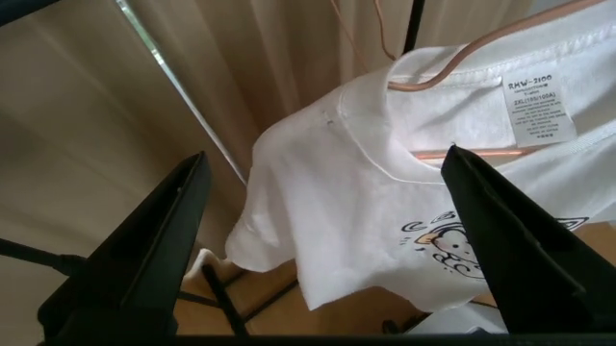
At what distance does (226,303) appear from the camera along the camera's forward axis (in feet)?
4.049

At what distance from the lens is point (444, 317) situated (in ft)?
3.049

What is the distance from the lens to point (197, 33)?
57.2 centimetres

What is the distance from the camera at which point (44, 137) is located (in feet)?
1.742

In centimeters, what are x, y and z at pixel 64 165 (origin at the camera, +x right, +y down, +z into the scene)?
(-45.6, -1.5, 59.0)

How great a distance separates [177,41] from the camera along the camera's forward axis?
1.820ft

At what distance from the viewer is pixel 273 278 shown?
4.161 ft

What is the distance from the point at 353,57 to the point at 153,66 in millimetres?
550

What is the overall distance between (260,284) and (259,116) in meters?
0.723

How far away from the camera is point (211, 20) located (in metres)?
0.577

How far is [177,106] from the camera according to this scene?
2.170 ft

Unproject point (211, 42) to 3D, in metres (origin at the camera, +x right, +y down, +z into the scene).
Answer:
(-0.183, -0.256, 0.608)

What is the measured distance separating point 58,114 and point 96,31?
16.1cm

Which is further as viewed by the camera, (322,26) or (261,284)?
(261,284)

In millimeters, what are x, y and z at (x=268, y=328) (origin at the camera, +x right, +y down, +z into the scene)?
(-141, 590, 1188)

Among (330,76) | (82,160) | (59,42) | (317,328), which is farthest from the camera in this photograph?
(317,328)

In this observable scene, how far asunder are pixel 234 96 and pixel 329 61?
0.292 metres

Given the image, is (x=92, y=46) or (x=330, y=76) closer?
(x=92, y=46)

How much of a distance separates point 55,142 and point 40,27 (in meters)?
0.204

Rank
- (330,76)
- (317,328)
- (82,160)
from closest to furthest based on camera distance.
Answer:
(82,160)
(330,76)
(317,328)

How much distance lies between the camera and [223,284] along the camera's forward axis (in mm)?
1281

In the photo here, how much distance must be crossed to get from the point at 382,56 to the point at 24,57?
0.846 meters

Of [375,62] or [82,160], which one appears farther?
[375,62]
